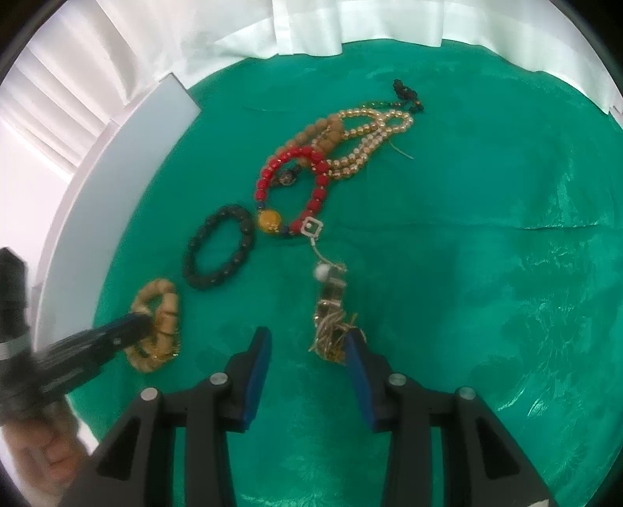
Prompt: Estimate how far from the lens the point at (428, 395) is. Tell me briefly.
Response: The range from the camera to the point at (428, 395) is 2.5 in.

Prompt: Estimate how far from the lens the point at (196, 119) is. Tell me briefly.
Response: The range from the camera to the point at (196, 119) is 12.6 in.

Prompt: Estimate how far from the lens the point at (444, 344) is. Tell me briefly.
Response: The range from the camera to the point at (444, 344) is 4.6 in.

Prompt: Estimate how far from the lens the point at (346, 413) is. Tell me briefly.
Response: The range from the camera to the point at (346, 413) is 4.8 in.

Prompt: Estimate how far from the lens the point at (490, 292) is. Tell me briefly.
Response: The range from the camera to the point at (490, 292) is 4.5 in.

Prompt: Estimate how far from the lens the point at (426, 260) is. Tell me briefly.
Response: The range from the camera to the point at (426, 260) is 5.3 in.

